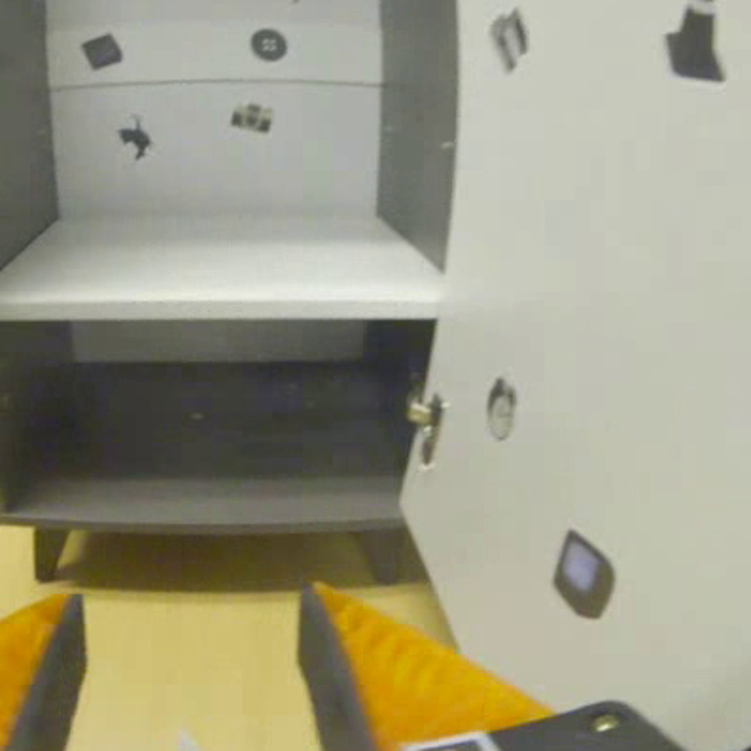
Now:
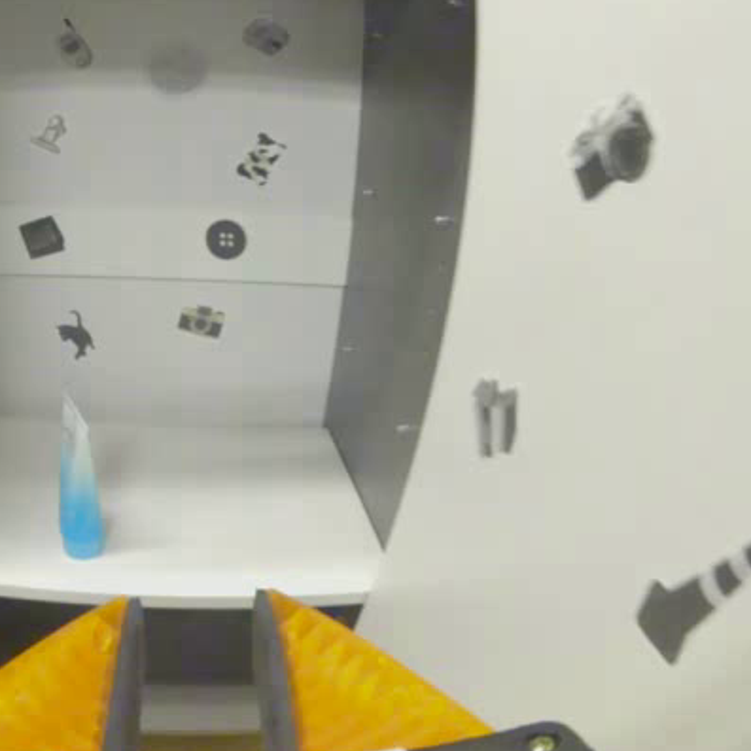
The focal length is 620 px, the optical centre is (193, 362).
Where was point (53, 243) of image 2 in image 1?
[112, 56]
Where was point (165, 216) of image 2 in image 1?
[212, 28]
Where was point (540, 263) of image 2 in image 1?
out of view
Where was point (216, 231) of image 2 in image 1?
[259, 38]
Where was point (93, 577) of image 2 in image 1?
[163, 293]
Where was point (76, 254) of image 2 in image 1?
[133, 64]
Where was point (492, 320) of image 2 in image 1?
[491, 3]
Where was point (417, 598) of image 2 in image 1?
[484, 271]
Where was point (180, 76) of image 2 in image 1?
out of view
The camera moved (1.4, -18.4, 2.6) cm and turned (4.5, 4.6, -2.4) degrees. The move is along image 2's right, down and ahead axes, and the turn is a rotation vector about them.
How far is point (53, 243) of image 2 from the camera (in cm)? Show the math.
In image 1: (112, 56)
Lens distortion: too large to triangulate
Depth by eye ≈ 55.6 cm
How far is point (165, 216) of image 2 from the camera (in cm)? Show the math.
In image 1: (212, 28)
Lens distortion: too large to triangulate
Depth by eye ≈ 55.2 cm
